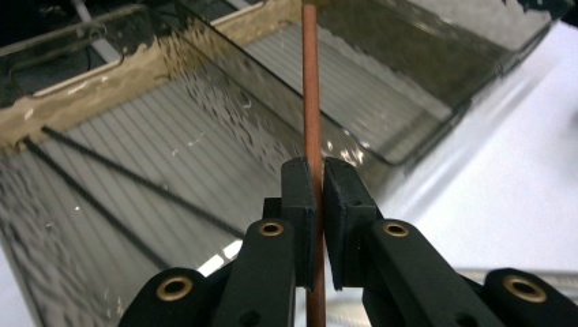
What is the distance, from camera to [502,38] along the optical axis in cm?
37.3

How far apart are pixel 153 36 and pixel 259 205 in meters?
0.193

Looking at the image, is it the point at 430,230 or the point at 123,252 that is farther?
the point at 430,230

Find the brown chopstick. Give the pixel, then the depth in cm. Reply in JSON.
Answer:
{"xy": [311, 102], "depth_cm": 12.0}

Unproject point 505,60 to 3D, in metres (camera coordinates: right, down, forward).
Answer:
(0.189, -0.089, 0.254)

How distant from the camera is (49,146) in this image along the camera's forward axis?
0.845ft

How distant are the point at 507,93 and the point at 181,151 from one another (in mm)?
365

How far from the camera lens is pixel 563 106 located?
33.0 cm

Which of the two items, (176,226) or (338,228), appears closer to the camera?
(338,228)

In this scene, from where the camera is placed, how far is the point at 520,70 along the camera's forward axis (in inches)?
14.35

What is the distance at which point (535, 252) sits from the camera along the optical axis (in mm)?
229

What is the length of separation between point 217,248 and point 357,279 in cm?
15.7

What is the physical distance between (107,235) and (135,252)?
0.090 feet

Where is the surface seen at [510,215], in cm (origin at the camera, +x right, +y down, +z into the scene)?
(18.8, 4.5, 24.6)

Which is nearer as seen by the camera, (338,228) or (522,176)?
(338,228)

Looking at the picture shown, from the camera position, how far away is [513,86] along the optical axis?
1.138 feet

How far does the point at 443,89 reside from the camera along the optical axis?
30.1 centimetres

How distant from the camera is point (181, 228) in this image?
0.223 meters
